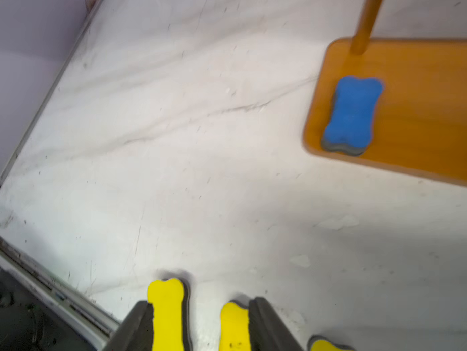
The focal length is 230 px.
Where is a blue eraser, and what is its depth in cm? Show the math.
Location: (347, 137)
Edges: (343, 152), (360, 79)
Span in pixels = √((360 - 343)² + (152 - 79)²) = 75 px
Physical span ≈ 6.8 cm
Distance = focal length · physical span / span in pixels = 230 · 6.8 / 75 = 20.9 cm
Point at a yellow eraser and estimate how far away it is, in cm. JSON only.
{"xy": [166, 292], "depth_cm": 22.4}
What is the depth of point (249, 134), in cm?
27.1
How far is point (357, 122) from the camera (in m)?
0.203
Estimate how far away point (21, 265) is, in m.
0.337
